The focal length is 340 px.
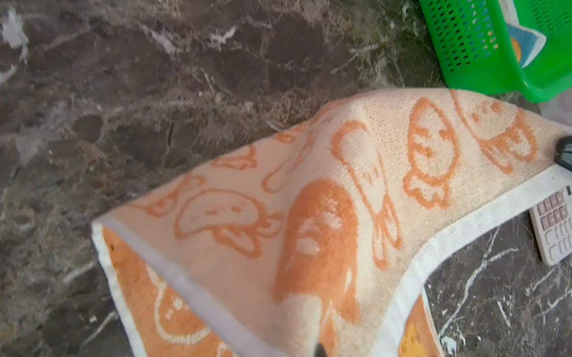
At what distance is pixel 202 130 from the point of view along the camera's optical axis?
257 mm

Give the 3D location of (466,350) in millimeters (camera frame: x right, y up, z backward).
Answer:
(205, -182, -378)

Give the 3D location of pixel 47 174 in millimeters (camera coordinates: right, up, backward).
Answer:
(-140, 3, -206)

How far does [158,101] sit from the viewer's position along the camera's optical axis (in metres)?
0.243

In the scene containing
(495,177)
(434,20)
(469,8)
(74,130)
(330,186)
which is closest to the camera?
(330,186)

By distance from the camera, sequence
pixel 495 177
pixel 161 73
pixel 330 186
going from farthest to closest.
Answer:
pixel 161 73 > pixel 495 177 > pixel 330 186

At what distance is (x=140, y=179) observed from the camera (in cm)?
23.1

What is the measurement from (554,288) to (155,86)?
61.2 centimetres

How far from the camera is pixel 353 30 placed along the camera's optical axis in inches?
13.87

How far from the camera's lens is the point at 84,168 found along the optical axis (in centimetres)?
21.6

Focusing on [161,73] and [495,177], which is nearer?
[495,177]

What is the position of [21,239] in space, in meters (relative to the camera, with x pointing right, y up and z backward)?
(-0.147, -0.031, -0.196)

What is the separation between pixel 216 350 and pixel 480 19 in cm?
38.7

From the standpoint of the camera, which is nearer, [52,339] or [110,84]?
[52,339]

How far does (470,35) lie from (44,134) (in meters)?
0.403

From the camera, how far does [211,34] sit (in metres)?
0.270

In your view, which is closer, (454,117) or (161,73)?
(454,117)

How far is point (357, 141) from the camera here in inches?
6.10

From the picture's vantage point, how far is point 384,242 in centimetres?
13.9

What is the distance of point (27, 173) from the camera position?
0.202m

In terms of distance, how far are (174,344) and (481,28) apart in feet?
1.304

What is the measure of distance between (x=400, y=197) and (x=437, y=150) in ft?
0.141

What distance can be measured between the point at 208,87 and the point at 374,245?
18.4 centimetres
